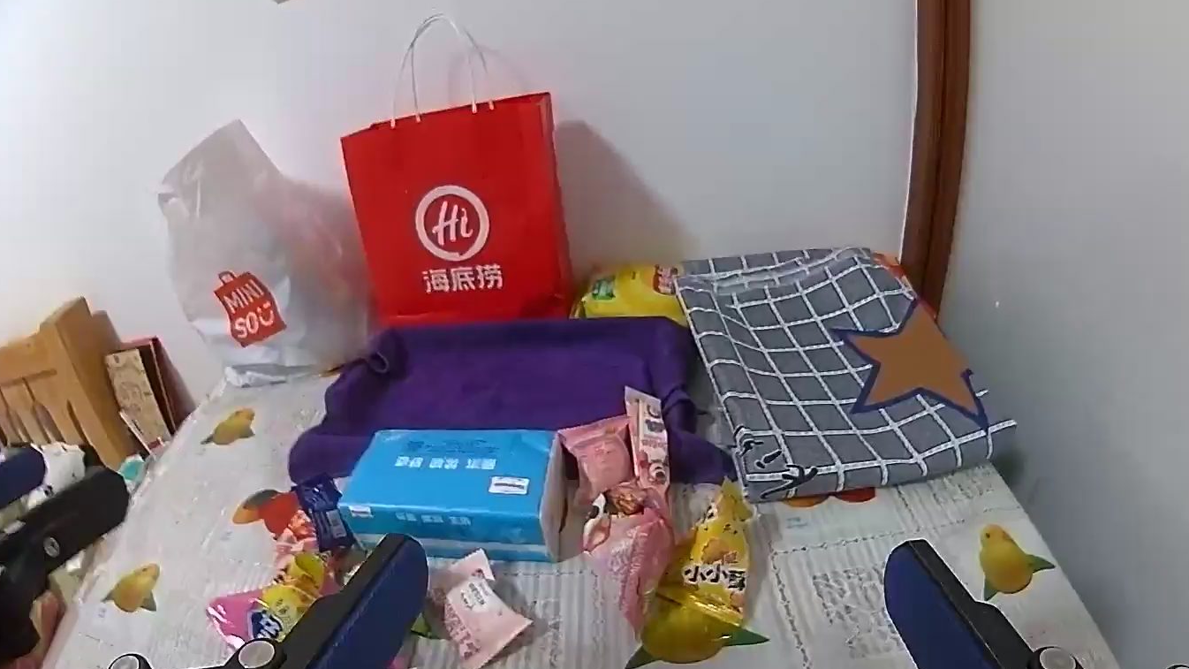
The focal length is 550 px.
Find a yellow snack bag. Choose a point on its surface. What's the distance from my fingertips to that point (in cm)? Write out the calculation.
Where the fingertips would meet: pixel (659, 534), depth ≈ 12.9 cm
Yellow snack bag: pixel (705, 579), depth ≈ 32.2 cm
Forward = object depth − fingertip depth = 32.2 − 12.9 = 19.3 cm
Right of the fingertips ≈ 3.0 cm
Down from the fingertips ≈ 8.4 cm
Straight-line distance = √(forward² + right² + down²) = √(19.3² + 3.0² + 8.4²) = 21.3 cm
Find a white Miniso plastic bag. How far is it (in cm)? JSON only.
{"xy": [263, 263], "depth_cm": 47.4}
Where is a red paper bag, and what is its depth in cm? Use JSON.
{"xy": [455, 196], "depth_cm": 51.4}
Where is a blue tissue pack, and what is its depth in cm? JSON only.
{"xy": [465, 491], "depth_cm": 34.5}
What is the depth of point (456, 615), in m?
0.309
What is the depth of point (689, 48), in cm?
55.1
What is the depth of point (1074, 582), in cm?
40.7
